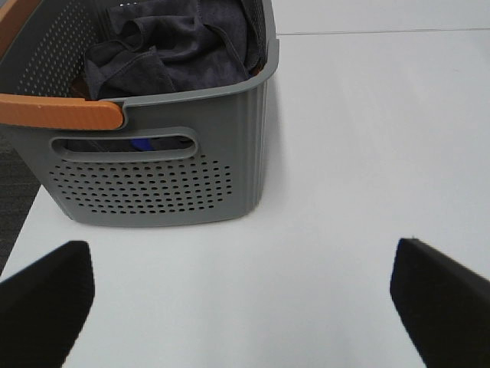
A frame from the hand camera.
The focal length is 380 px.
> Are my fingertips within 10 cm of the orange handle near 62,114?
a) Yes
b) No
b
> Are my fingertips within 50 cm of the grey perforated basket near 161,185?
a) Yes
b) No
a
